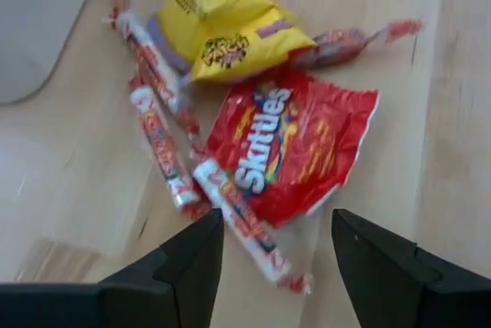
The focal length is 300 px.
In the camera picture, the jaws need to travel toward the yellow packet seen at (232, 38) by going up.
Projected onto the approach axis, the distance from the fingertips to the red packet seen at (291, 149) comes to 4 cm.
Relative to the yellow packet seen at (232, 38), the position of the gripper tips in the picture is lower.
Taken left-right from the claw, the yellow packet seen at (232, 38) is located 2 cm left.
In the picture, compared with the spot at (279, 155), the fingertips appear lower.
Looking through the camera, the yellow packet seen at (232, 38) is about 14 cm away.
